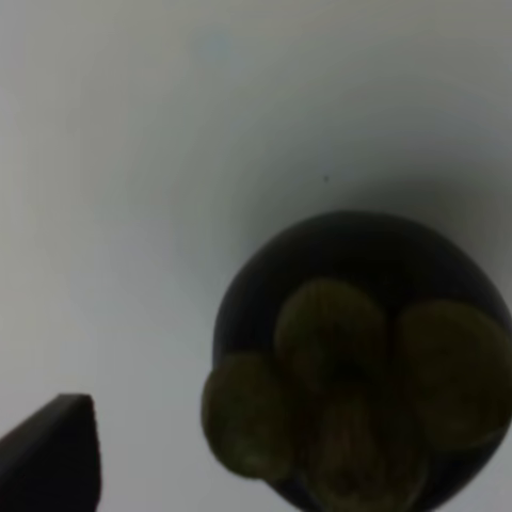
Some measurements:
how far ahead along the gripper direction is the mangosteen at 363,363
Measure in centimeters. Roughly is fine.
1 centimeter
